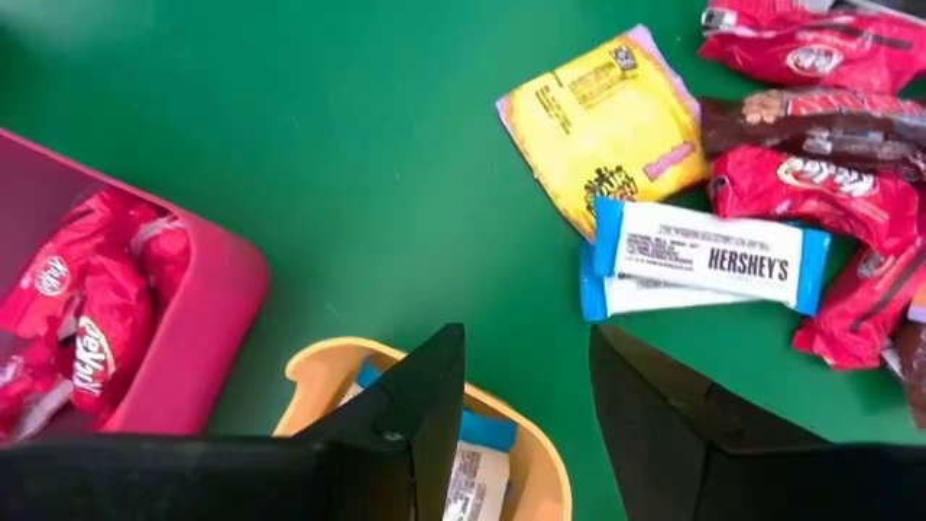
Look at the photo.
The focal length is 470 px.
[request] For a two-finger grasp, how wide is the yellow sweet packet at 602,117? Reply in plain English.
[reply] It measures about 76 mm.
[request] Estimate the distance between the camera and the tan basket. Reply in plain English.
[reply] Roughly 174 mm.
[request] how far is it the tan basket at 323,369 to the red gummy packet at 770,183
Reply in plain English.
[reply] Best guess: 185 mm.
